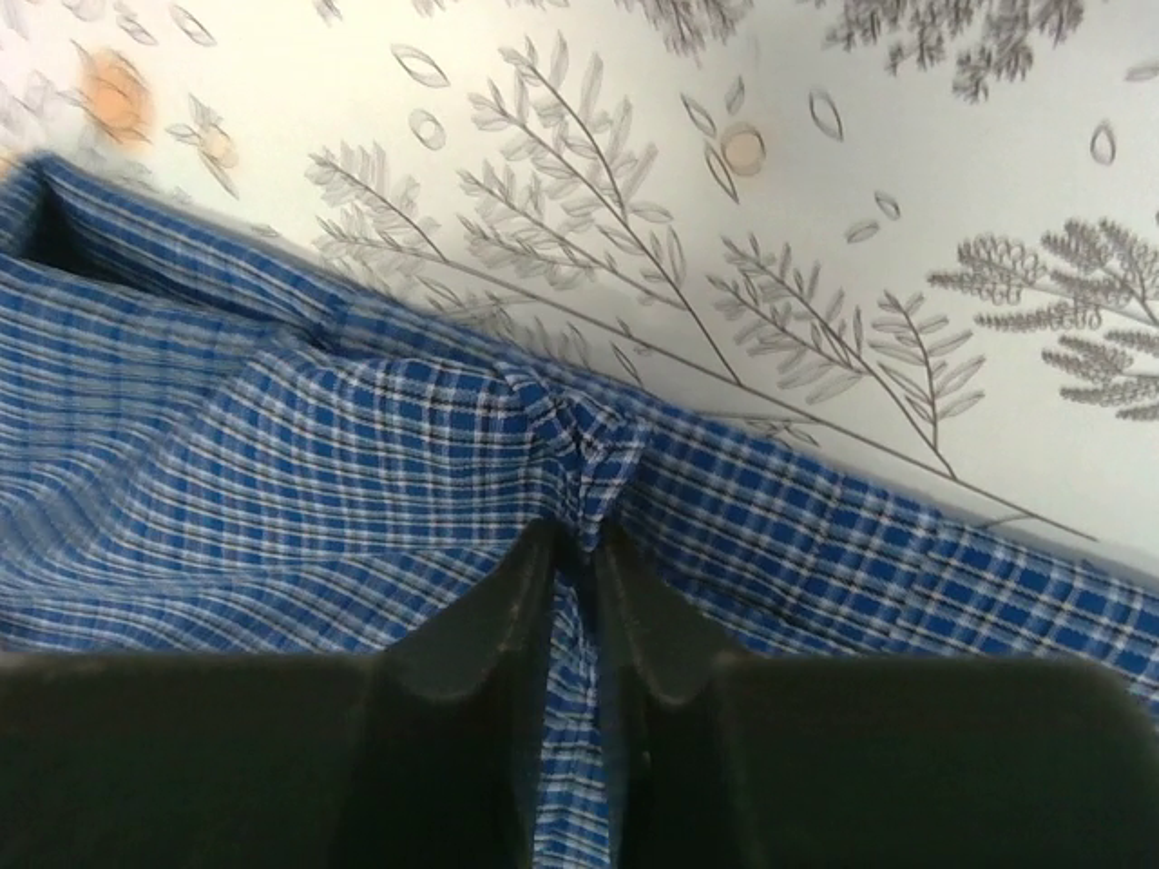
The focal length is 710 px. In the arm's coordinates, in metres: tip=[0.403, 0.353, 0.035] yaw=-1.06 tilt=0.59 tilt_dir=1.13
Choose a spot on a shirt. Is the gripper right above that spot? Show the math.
Shirt: at (259, 457)
Where the gripper would land: (573, 534)
Gap right in the image ~ -0.066 m
Gap up in the image ~ 0.013 m
Image right, in the arm's axes = (cos(yaw), sin(yaw)) = (cos(-1.06), sin(-1.06)) = (0.489, -0.872)
Image up, in the arm's axes = (-sin(yaw), cos(yaw)) = (0.872, 0.489)
Move = gap right * image right + gap up * image up = -0.066 * (0.489, -0.872) + 0.013 * (0.872, 0.489) = (-0.021, 0.064) m
Target = tip + move = (0.403, 0.353) + (-0.021, 0.064) = (0.382, 0.417) m
Distance to move = sqrt((-0.021)**2 + 0.064**2) = 0.067 m
Lined up (within 0.02 m)? 0.067 >= 0.02, so no
